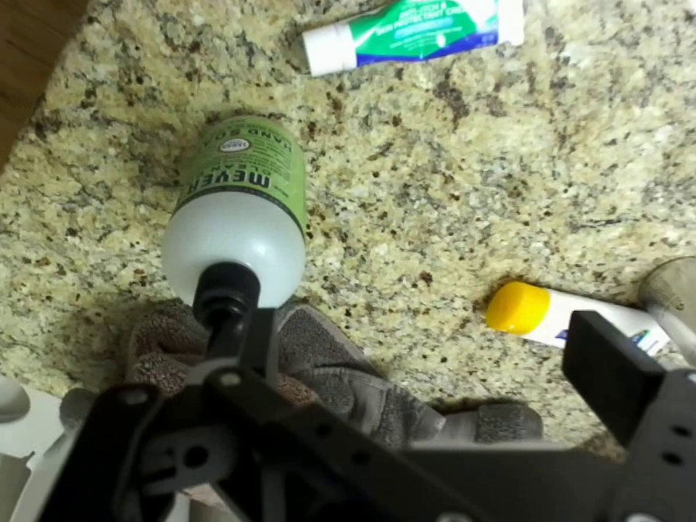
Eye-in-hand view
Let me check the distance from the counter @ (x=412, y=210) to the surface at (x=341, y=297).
~3.6 inches.
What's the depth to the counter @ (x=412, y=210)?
~14.4 inches.
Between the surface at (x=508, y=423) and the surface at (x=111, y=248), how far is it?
~13.9 inches.
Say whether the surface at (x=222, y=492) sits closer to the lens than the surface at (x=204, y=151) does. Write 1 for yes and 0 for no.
1
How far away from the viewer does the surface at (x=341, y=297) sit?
~16.1 inches.
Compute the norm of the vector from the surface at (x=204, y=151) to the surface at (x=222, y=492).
~8.3 inches.
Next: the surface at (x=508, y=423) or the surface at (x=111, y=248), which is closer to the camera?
The surface at (x=111, y=248).
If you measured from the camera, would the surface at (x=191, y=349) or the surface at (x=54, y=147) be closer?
The surface at (x=54, y=147).
